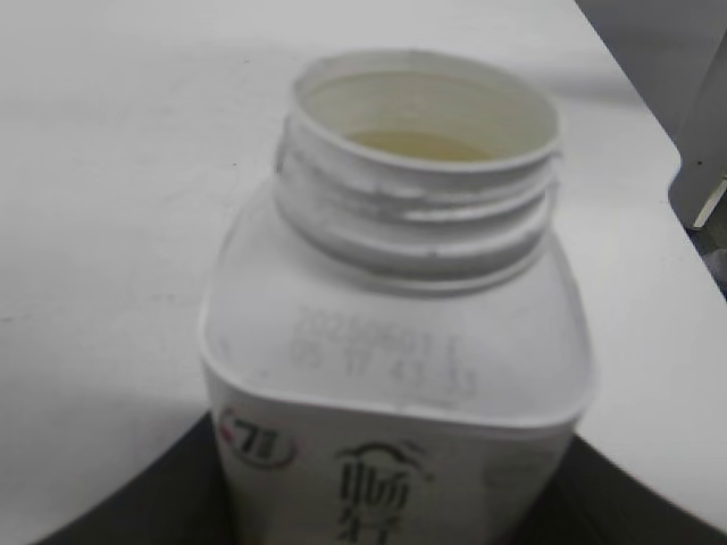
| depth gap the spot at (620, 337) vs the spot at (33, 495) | 0.057 m |
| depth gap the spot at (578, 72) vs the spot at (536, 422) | 0.253 m |
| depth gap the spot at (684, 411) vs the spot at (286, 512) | 0.087 m |
